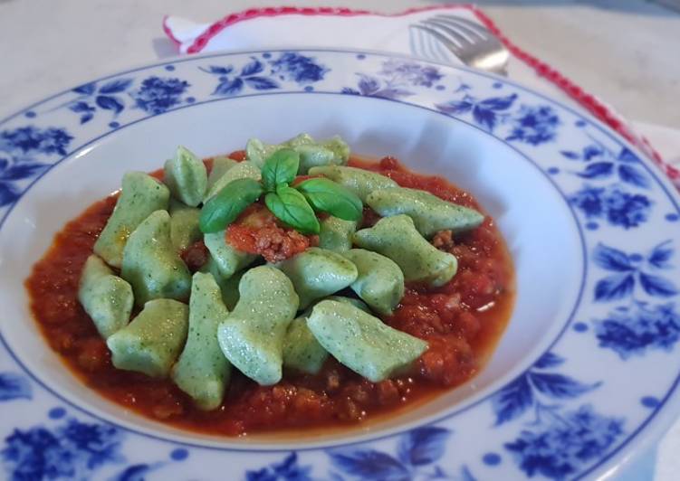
Q: Is the green gnocchi at (254, 288) more than 20 cm from where the picture was taken? Return a boolean.
A: True
Q: What is the distance between the camera and the spot at (589, 300)?
A: 35.3 cm.
Q: How far are the green gnocchi at (254, 288) and the basil sprig at (281, 197) from each other?
A: Just about 3.0 cm.
Q: Depth estimate for the basil sprig at (281, 197), please.
A: It's roughly 36.7 cm from the lens.
Q: How far off is the gnocchi dumpling at (204, 346) from whoever took this picture?
A: 35.2 cm or so.
